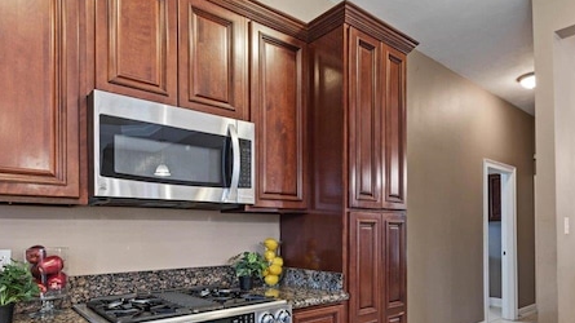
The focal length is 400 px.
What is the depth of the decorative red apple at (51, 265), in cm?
181.2
